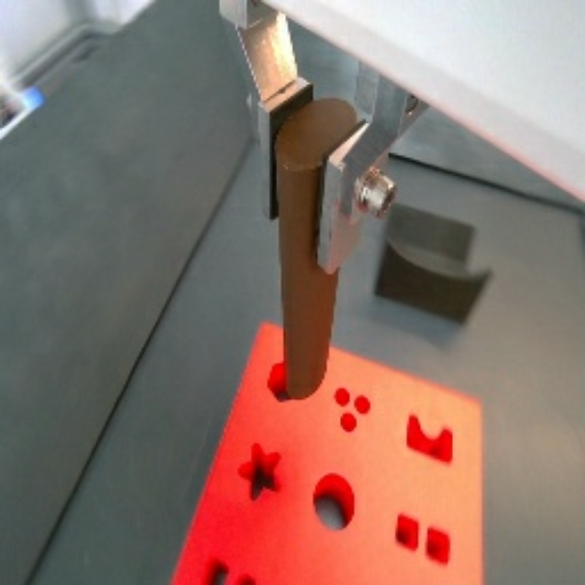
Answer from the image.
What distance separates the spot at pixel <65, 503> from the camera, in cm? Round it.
34 cm

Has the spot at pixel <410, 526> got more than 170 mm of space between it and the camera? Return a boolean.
True

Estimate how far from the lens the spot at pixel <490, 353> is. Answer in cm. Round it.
43 cm

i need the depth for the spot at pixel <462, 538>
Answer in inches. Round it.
11 in

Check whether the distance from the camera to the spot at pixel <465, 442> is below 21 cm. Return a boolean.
False

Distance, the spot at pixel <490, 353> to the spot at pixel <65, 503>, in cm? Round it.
48 cm

